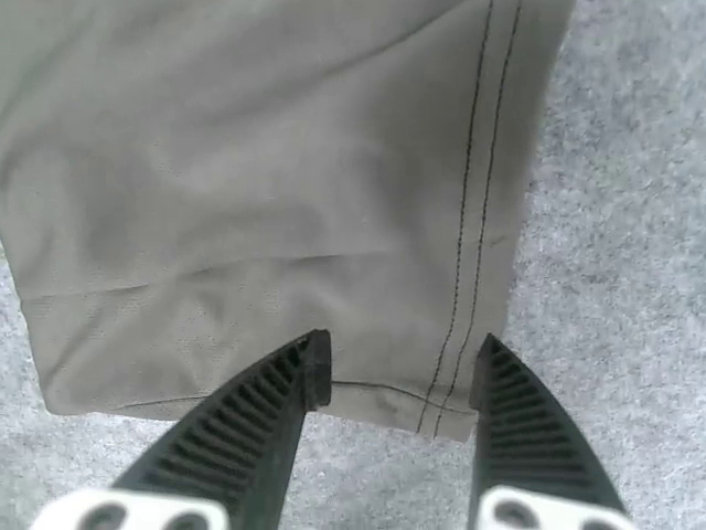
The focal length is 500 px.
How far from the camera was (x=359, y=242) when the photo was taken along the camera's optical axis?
16.8cm

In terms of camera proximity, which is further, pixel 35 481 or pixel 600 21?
pixel 35 481

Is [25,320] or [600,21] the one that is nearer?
[600,21]

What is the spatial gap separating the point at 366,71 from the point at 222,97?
0.049 m

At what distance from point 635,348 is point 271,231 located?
14.8cm

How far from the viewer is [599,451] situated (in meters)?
0.213

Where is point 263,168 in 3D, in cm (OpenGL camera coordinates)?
(-3.5, 3.4, -17.1)

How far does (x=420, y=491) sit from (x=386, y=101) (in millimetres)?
165

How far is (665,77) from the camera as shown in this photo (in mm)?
165

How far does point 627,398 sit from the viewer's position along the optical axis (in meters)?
0.204

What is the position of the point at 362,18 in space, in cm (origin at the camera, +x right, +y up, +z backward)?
(0.0, 7.9, -15.9)

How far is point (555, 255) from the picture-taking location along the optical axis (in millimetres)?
186

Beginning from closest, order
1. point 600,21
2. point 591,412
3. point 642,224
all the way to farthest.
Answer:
point 600,21 → point 642,224 → point 591,412

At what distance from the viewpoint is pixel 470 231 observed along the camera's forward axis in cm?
17.8

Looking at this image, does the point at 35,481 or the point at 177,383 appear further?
the point at 35,481

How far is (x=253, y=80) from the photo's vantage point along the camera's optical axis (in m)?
0.166

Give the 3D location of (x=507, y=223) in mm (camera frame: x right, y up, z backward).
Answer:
(52, 15, -180)

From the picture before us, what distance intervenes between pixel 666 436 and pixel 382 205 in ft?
0.520

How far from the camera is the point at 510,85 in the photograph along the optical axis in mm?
161

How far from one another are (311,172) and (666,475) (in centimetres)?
19.9

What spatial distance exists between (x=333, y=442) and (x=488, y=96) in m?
0.151

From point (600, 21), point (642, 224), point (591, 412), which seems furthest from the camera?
point (591, 412)

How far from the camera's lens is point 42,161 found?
16.9 centimetres
